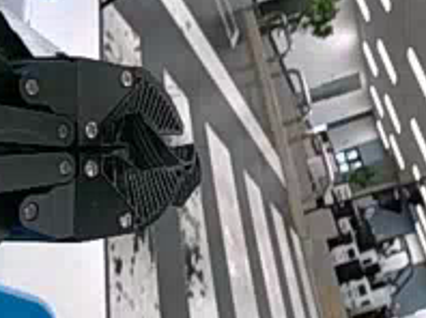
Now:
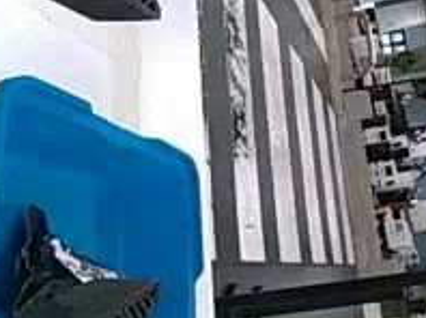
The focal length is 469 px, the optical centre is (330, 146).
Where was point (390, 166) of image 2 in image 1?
[363, 285]
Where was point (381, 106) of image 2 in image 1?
[345, 223]
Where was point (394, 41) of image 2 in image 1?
[350, 159]
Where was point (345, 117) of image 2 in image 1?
[309, 239]
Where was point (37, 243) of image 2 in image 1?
out of view
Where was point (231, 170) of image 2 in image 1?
[185, 313]
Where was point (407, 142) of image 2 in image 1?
[377, 257]
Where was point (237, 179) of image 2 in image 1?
out of view
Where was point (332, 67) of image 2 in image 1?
[291, 190]
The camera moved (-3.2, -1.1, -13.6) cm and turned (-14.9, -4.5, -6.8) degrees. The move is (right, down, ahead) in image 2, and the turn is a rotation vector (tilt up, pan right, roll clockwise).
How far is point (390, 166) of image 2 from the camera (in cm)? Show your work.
Same point in image 1: (363, 285)
Lens distortion: small
Without the rotation = (363, 285) rotated by (14.9, 4.5, 6.8) degrees = (389, 165)
Disparity in x = 389 - 390 = -1 px, too small to triangulate
Estimated depth ≈ 817.5 cm
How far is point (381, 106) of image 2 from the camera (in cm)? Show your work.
Same point in image 1: (345, 223)
Lens distortion: small
Without the rotation = (345, 223) rotated by (14.9, 4.5, 6.8) degrees = (380, 104)
Disparity in y = 104 - 106 = -2 px, too small to triangulate
Estimated depth ≈ 791.1 cm
